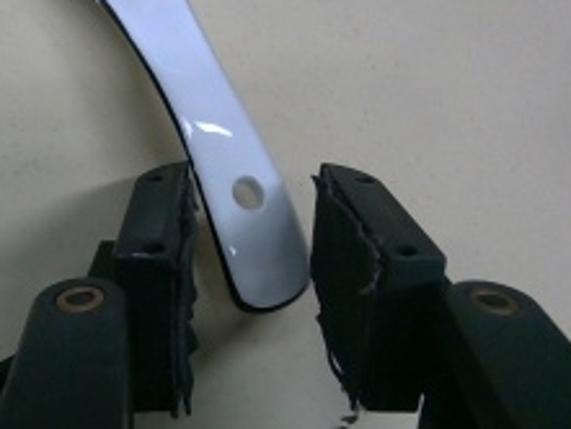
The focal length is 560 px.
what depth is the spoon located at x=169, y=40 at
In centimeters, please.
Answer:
12.2 cm.
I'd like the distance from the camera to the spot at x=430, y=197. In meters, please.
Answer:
0.147 m.
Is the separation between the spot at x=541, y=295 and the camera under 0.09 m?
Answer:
No.
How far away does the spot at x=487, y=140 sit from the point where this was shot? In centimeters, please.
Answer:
16.3 cm.
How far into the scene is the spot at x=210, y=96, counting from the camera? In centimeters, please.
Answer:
12.0 cm.
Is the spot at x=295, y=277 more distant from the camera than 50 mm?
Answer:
Yes.
